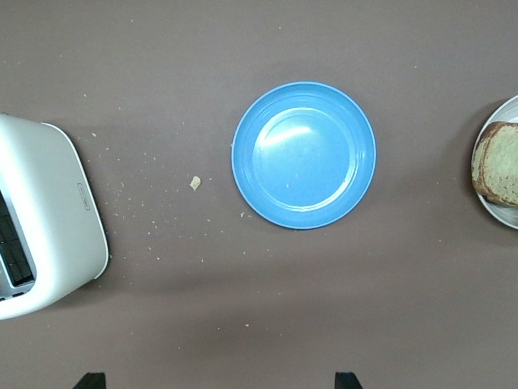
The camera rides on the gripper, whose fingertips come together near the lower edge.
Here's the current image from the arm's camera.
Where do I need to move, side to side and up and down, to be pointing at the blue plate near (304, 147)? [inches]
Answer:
3.6 in right, 5.9 in up
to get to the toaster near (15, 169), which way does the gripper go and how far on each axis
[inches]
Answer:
9.0 in left, 4.3 in up, 9.5 in forward
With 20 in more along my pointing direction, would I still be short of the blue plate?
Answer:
nope
